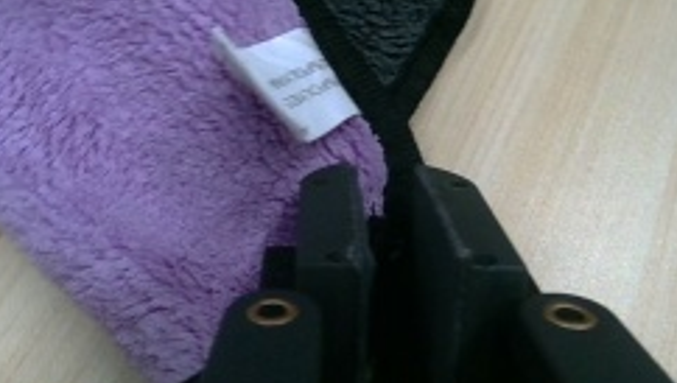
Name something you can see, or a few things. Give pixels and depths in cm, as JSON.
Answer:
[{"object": "small white sewn-in label", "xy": [295, 82], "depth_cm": 9.5}]

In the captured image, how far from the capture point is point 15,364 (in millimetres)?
104

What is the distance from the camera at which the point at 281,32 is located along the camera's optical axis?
0.356ft

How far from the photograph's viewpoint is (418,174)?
0.091 metres

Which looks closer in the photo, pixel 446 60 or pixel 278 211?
pixel 278 211

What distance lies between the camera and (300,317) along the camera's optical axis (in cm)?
6.6

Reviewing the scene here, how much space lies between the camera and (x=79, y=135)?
8.7 centimetres

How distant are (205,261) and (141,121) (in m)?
0.023

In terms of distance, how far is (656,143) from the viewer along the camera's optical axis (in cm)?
13.0

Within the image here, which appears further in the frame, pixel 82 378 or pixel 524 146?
pixel 524 146

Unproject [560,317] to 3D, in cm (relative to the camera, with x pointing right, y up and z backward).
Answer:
(2.5, -1.4, -6.8)

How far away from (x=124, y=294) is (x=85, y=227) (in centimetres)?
1.1

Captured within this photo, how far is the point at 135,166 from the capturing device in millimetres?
89

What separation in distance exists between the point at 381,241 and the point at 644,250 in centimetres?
5.8

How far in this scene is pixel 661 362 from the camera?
10.9 cm

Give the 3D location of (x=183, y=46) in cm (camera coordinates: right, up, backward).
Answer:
(-2.4, 2.2, -9.2)

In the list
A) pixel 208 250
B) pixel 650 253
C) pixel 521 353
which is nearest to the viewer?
pixel 521 353
